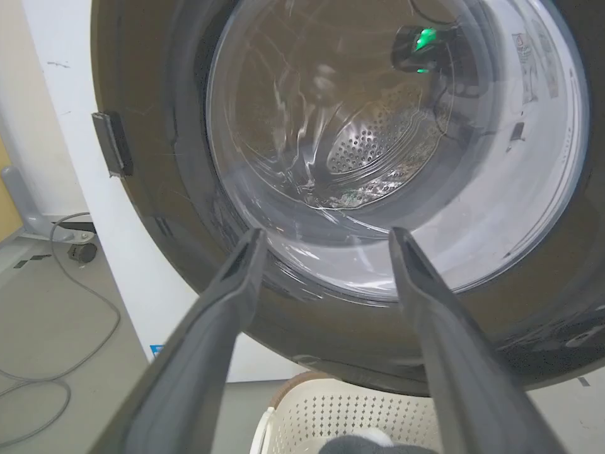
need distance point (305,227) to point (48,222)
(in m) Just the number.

0.907

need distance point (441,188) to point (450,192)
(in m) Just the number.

0.012

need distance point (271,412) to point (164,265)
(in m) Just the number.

0.232

